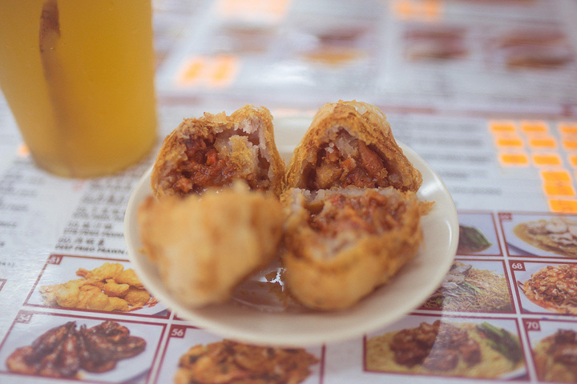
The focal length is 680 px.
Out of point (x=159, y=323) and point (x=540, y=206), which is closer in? I'd say point (x=159, y=323).
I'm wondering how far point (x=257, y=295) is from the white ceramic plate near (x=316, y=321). Around 45 millimetres.
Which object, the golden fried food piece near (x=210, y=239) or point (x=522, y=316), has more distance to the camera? The farther one is point (x=522, y=316).
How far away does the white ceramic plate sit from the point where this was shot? 294 millimetres from the camera.
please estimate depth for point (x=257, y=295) It's about 330 millimetres away.
